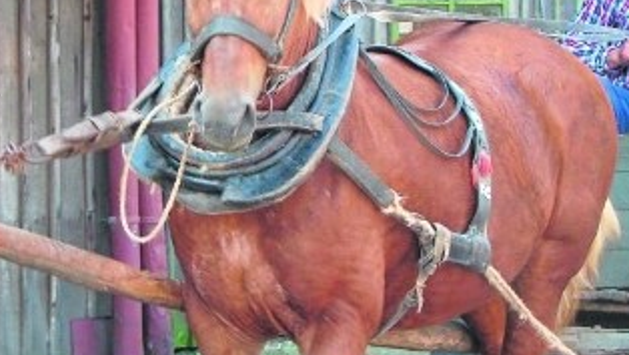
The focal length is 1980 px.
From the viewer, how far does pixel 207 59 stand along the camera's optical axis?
16.2 feet

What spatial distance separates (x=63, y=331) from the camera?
977 cm

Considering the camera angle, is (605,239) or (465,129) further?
(605,239)

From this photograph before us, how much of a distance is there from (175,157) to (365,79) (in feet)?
2.47

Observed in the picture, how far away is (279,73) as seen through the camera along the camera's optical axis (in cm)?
524

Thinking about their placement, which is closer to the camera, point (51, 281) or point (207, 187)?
point (207, 187)

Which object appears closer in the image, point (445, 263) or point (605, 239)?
point (445, 263)

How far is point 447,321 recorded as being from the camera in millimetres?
6595

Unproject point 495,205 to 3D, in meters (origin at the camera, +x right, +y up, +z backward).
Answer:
(0.57, -0.09, -6.30)

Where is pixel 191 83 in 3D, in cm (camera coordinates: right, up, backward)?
(-33, 25, -525)

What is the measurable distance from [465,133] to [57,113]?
12.9 feet

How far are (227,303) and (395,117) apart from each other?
80 centimetres

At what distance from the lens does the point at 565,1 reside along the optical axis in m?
12.5

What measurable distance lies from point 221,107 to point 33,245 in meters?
0.80

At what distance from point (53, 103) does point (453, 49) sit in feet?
10.9

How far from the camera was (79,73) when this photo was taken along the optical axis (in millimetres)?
9749

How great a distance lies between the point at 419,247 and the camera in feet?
18.7

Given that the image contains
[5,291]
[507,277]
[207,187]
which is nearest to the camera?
[207,187]

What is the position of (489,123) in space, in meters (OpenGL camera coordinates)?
(0.57, 0.18, -6.43)

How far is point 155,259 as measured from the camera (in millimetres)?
9724

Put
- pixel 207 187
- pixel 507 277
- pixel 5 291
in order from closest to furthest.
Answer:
pixel 207 187 < pixel 507 277 < pixel 5 291

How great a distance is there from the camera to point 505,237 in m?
6.41

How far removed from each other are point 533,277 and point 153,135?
1974mm
